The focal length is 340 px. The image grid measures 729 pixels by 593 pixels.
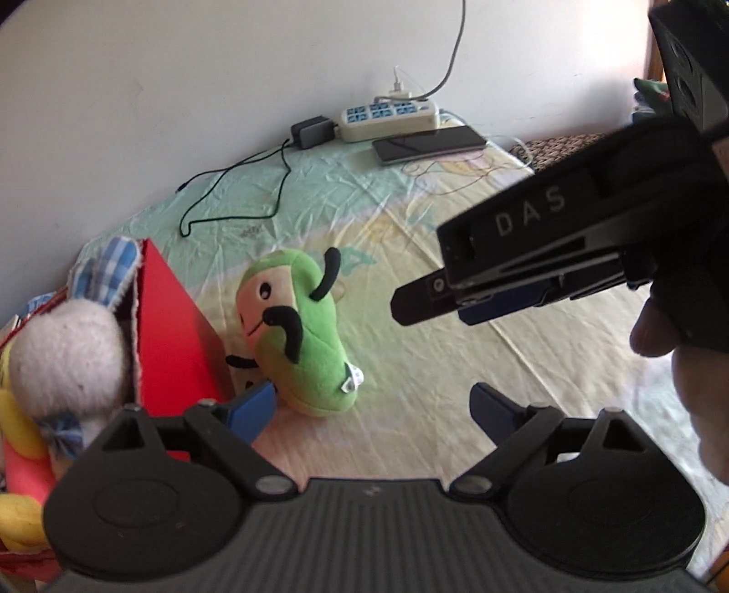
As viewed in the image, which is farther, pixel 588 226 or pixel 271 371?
pixel 271 371

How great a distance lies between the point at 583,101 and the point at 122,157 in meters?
1.107

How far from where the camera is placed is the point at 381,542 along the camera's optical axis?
0.148ft

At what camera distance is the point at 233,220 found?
0.418 meters

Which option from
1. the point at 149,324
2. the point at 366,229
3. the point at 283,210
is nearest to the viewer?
the point at 149,324

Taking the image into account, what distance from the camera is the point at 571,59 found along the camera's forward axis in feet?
1.934

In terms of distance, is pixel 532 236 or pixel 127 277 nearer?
pixel 532 236

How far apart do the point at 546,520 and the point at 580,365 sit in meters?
0.220

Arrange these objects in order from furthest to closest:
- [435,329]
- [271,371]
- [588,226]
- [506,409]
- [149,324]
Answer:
[435,329]
[271,371]
[149,324]
[506,409]
[588,226]

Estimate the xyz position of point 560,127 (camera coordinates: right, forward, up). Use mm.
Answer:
(507, 738, 479)

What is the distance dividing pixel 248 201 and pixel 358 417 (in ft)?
1.154

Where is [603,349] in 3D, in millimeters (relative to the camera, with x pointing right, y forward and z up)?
(184, 228, -38)

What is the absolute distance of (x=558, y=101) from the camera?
0.674 meters

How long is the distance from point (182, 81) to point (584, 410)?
2.194 ft

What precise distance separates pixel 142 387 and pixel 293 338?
93 mm

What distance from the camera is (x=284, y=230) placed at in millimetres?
382

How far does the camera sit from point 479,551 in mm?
41

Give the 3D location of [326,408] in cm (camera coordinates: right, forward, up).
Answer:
(-3.1, 20.6, -6.7)

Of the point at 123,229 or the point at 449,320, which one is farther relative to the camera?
the point at 123,229

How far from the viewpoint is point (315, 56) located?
18.12 inches

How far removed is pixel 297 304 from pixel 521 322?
17.5cm

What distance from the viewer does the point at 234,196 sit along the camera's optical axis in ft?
1.510

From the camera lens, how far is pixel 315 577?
3.7 cm
